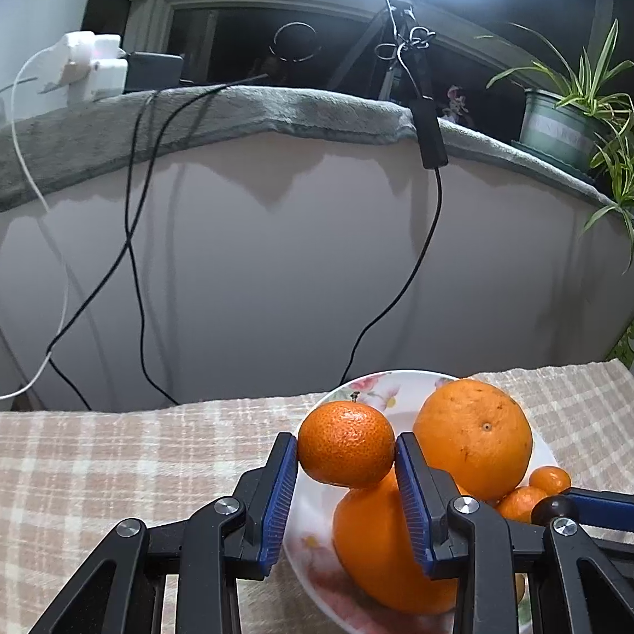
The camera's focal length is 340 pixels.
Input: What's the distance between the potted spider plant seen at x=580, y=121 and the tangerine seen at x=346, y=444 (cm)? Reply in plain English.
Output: Somewhere around 52.3 centimeters.
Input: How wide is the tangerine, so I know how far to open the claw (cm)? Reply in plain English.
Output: 3.5 centimeters or so.
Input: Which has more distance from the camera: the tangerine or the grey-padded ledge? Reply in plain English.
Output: the grey-padded ledge
